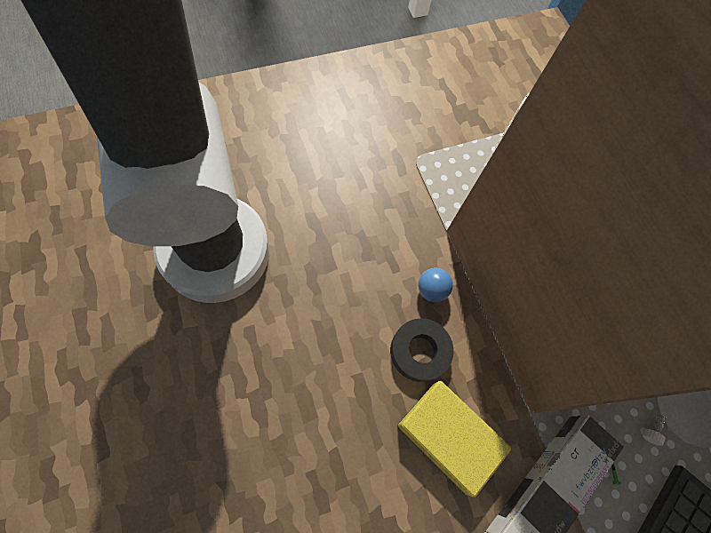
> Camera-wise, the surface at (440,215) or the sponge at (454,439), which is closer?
sponge at (454,439)
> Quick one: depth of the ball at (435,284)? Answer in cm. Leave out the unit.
51.0
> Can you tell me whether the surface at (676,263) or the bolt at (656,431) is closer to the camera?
surface at (676,263)
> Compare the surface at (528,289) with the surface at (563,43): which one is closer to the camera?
surface at (563,43)
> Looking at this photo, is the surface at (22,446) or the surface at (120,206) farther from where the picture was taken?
surface at (22,446)
